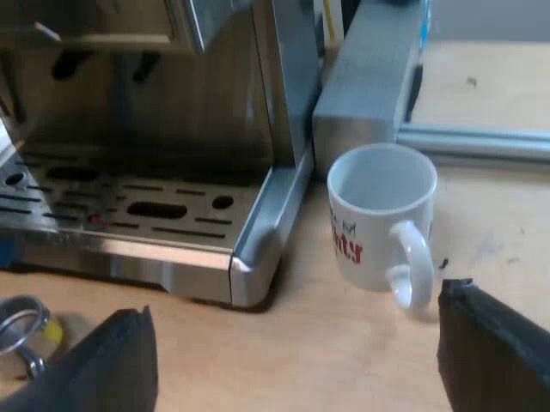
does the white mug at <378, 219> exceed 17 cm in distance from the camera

yes

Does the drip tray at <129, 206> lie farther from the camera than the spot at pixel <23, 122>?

no

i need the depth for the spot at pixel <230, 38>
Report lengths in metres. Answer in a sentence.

The spot at pixel <230, 38> has a depth from the camera of 0.411 m.

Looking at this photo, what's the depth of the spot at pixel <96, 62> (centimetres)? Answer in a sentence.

From where the picture was taken, the spot at pixel <96, 62> is about 46.4 cm away.

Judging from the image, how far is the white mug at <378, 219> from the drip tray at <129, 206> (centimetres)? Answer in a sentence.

The segment joining the white mug at <378, 219> and the drip tray at <129, 206> has a length of 22.6 cm.

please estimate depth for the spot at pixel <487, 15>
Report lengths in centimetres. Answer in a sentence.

The distance between the lens and the spot at pixel <487, 15> is 82.1 cm.

